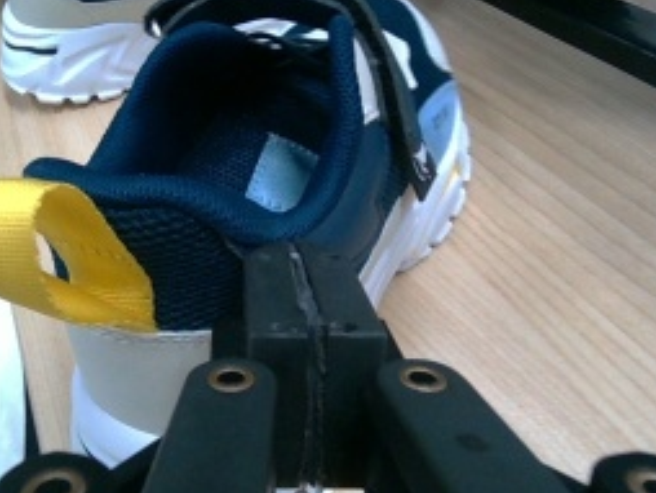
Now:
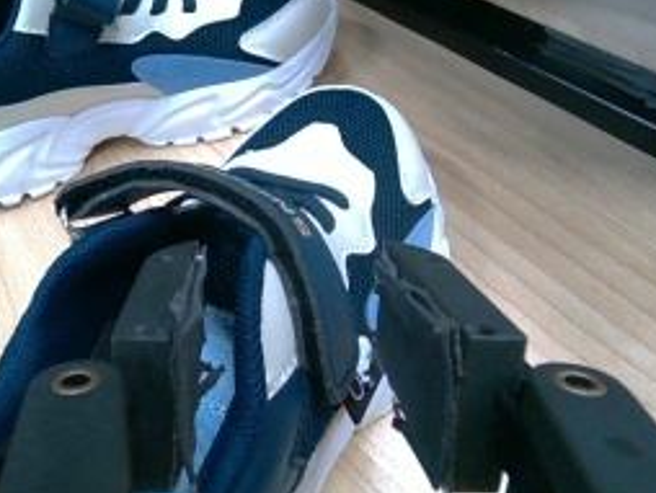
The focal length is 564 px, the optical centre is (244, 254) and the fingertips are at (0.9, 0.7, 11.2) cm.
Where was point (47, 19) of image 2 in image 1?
out of view
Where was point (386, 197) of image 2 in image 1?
[418, 57]
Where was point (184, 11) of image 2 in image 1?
out of view
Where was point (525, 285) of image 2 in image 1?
[556, 199]
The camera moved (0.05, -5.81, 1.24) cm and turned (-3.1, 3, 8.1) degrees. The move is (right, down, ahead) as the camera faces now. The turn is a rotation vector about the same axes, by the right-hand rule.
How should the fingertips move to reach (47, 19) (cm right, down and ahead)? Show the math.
Match in image 1: out of view, so can't triangulate
Depth by eye ≈ 22.5 cm
Right of the camera = (x − centre x) × depth ÷ focal length = (47 − 244) × 22.5 ÷ 564 = -7.9 cm
Down from the camera = (y − centre y) × depth ÷ focal length = (19 − 254) × 22.5 ÷ 564 = -9.4 cm
Offset = (right, down, depth) − fingertips = (-7.9, -9.4, 22.5) − (0.9, 0.7, 11.2) = (-8.8, -10.1, 11.3) cm
Between the fingers? no
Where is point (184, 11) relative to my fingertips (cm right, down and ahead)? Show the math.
Match in image 1: out of view, so can't triangulate
Depth by eye ≈ 24.9 cm
Right of the camera = (x − centre x) × depth ÷ focal length = (184 − 244) × 24.9 ÷ 564 = -2.6 cm
Down from the camera = (y − centre y) × depth ÷ focal length = (11 − 254) × 24.9 ÷ 564 = -10.7 cm
Offset = (right, down, depth) − fingertips = (-2.6, -10.7, 24.9) − (0.9, 0.7, 11.2) = (-3.5, -11.4, 13.7) cm
Between the fingers? no
